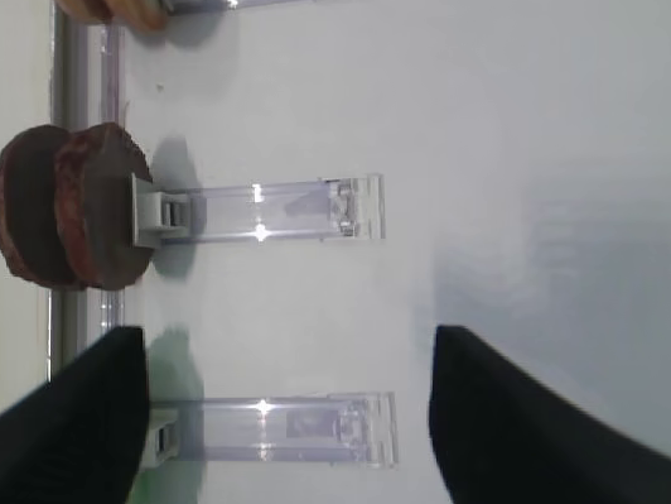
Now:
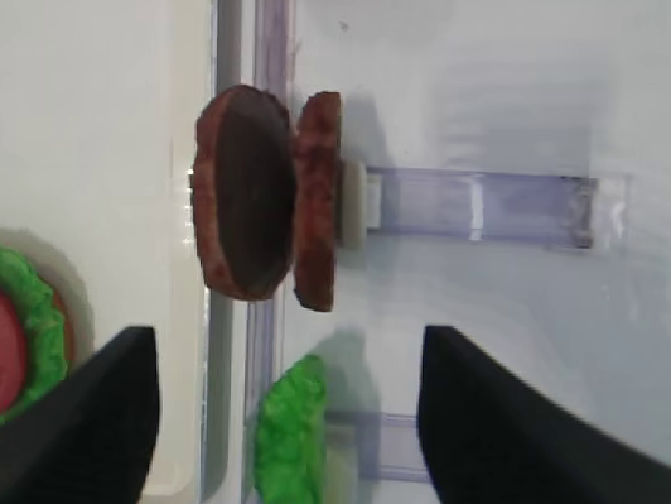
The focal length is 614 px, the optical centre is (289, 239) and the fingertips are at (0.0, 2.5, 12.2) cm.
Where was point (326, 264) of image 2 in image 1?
[81, 239]
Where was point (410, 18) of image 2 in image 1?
[208, 77]
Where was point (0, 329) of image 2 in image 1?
out of view
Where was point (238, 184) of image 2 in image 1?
[33, 194]
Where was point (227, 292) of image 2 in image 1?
[24, 273]
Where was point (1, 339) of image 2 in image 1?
out of view
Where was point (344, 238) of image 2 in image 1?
[133, 238]
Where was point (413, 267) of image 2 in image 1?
[220, 268]
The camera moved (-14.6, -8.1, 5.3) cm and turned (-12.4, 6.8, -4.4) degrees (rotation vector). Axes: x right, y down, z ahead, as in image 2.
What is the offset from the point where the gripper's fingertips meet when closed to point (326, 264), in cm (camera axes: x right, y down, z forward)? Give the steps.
Match in image 1: (81, 239)
Lens distortion: small
Corrected for the turn = (81, 239) rotated by (12.4, -6.8, 4.4) degrees = (-5, 80)
Parallax in x = -5 - 326 = -331 px
Pixels from centre = -5 - 289 = -294 px
Depth = (focal length · move right - pixels from centre · move ahead) / parallax = (614 · (-14.6) - (-294) · 5.3) / (-331) = (-8964.4 - (-1558.2)) / (-331) = -7406.2 / (-331) = 22.4 cm
Right of the camera = (x - centre x) · depth / focal length = (326 - 289) · 22.4 / 614 = 1.3 cm
Down from the camera = (y - centre y) · depth / focal length = (264 - 239) · 22.4 / 614 = 0.9 cm
From the fingertips = (right, down, depth) - fingertips = (1.3, 0.9, 22.4) - (0.0, 2.5, 12.2) = (1.3, -1.6, 10.2) cm
Would the fingertips close on that exact spot? no
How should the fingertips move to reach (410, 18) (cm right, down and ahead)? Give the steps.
Match in image 1: (208, 77)
Lens distortion: small
Corrected for the turn = (208, 77) rotated by (12.4, -6.8, 4.4) degrees = (141, -92)
Parallax in x = 141 - 410 = -269 px
Pixels from centre = 141 - 289 = -148 px
Depth = (focal length · move right - pixels from centre · move ahead) / parallax = (614 · (-14.6) - (-148) · 5.3) / (-269) = (-8964.4 - (-784.4)) / (-269) = -8180 / (-269) = 30.4 cm
Right of the camera = (x - centre x) · depth / focal length = (410 - 289) · 30.4 / 614 = 6.0 cm
Down from the camera = (y - centre y) · depth / focal length = (18 - 239) · 30.4 / 614 = -10.9 cm
From the fingertips = (right, down, depth) - fingertips = (6.0, -10.9, 30.4) - (0.0, 2.5, 12.2) = (6.0, -13.4, 18.2) cm
Would the fingertips close on that exact spot? no
